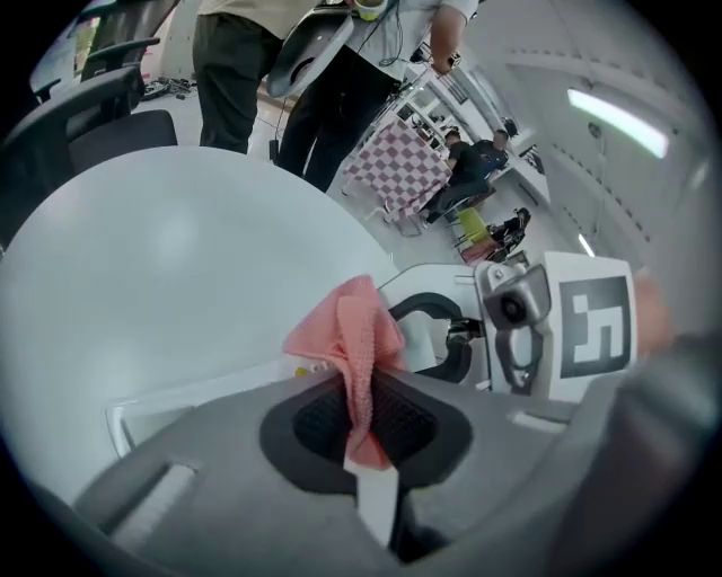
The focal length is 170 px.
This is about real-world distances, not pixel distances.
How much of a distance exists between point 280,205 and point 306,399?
178 millimetres

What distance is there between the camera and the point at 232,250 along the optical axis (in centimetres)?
12.0

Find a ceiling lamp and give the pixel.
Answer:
(619, 123)

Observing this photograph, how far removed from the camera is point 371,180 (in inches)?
51.55

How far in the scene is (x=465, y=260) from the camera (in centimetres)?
270.2

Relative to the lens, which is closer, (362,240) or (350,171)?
(362,240)

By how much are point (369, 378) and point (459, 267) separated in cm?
9.7

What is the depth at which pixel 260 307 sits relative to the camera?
12.0cm

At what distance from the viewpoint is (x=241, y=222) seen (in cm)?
13.1

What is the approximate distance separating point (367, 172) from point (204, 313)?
1500 millimetres

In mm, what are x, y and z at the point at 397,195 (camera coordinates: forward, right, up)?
(1384, 319, 788)

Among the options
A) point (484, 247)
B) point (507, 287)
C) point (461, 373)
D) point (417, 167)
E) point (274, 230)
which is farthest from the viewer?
point (484, 247)

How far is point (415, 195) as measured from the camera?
134.7 cm

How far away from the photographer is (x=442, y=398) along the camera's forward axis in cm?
6.1

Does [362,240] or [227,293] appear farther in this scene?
[362,240]

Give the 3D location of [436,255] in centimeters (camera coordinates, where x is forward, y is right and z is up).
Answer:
(207.7, 96.1, 38.1)

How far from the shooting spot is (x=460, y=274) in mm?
112

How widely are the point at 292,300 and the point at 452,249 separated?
291.8 centimetres
